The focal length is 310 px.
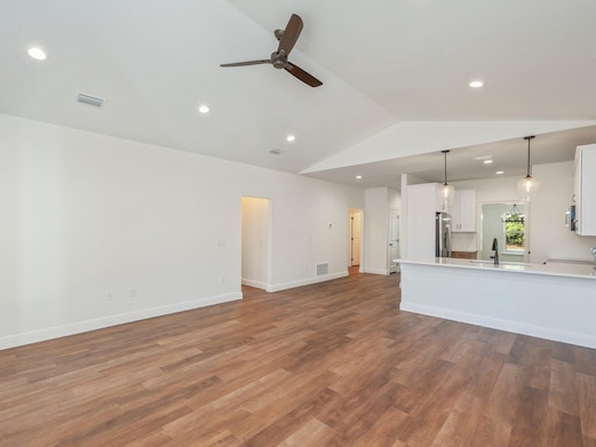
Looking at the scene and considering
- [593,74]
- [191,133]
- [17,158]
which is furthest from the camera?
[191,133]

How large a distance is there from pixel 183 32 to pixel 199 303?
4219 millimetres

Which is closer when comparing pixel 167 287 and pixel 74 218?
pixel 74 218

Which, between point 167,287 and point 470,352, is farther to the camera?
point 167,287

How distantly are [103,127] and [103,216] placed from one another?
49.1 inches

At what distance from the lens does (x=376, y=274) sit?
9273 mm

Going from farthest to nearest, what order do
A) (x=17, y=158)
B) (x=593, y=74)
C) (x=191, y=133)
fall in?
(x=191, y=133) → (x=17, y=158) → (x=593, y=74)

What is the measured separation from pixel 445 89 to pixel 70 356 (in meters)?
5.31

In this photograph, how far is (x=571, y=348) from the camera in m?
4.01

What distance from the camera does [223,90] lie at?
380 centimetres

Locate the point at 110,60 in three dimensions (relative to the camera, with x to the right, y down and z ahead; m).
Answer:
(-1.88, -1.63, 2.98)

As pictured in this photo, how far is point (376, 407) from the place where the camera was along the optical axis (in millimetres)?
2550

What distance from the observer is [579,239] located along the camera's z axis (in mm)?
6126

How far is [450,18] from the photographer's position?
2.39 meters

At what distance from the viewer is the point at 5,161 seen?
3.46m

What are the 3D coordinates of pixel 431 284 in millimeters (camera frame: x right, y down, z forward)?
(2181, 1006, 5249)

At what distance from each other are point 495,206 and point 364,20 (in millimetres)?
7959

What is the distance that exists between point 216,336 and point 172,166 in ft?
9.36

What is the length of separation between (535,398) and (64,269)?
17.7 feet

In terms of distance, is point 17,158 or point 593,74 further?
point 17,158

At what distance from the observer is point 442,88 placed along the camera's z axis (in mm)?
3732

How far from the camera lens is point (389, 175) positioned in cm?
745

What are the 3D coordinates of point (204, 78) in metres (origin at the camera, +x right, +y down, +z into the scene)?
(-1.09, -1.67, 3.50)
